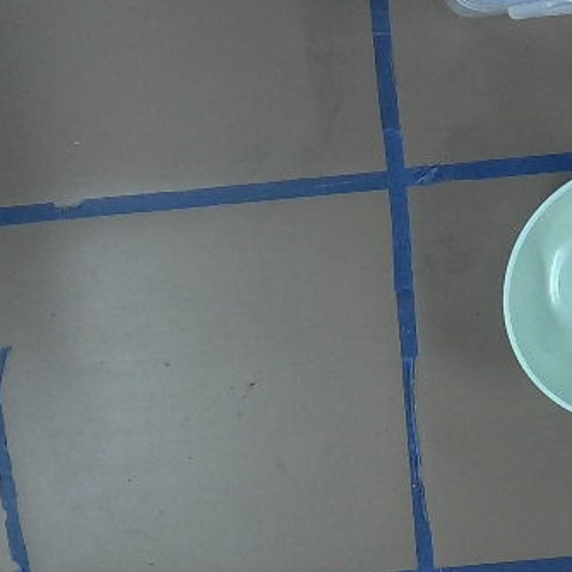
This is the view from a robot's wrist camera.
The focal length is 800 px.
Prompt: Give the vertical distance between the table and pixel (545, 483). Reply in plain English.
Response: Its height is 0.0 cm.

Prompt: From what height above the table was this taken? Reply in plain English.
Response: It's 44.9 cm up.

